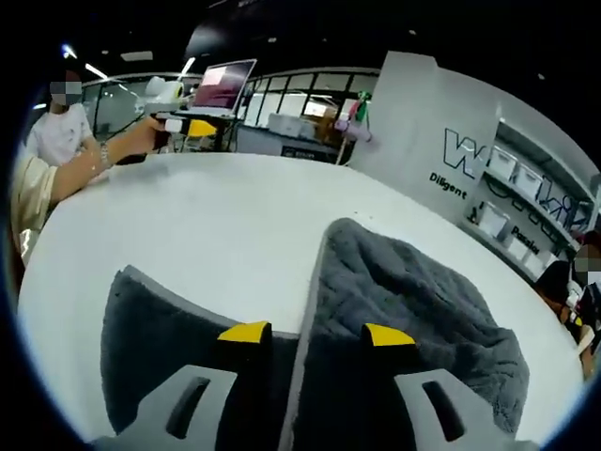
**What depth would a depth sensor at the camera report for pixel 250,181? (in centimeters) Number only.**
39.7

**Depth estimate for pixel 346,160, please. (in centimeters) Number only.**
276.5

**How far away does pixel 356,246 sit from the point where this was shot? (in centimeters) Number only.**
24.0

